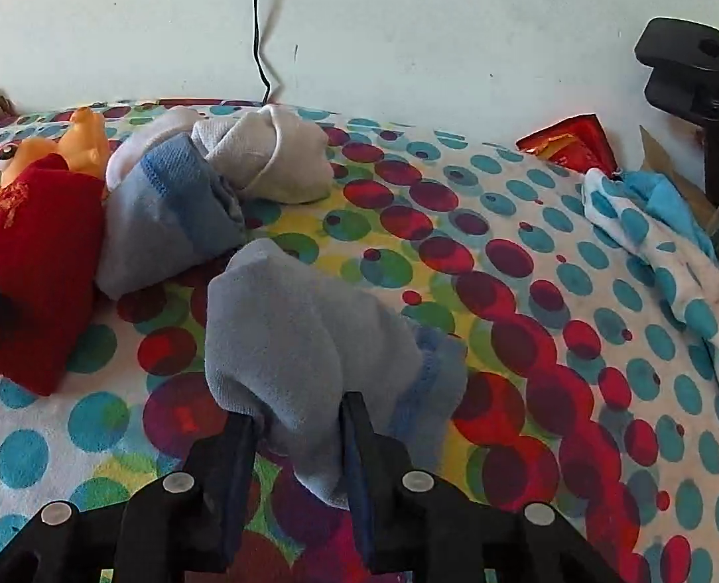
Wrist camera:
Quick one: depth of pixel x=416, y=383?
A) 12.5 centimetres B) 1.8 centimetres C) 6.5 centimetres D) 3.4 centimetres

A

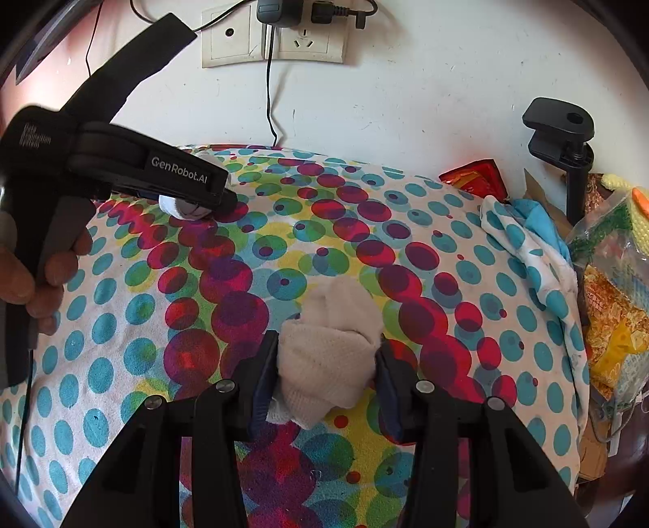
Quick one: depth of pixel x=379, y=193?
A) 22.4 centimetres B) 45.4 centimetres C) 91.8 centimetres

A

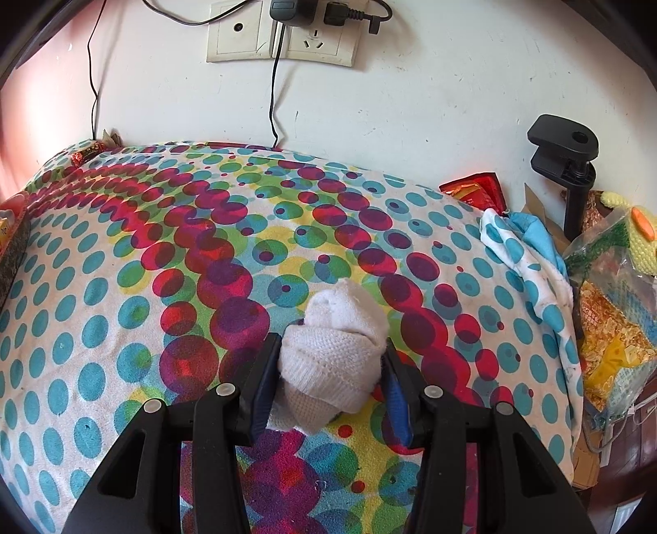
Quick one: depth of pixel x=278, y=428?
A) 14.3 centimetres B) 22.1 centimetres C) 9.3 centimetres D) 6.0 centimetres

C

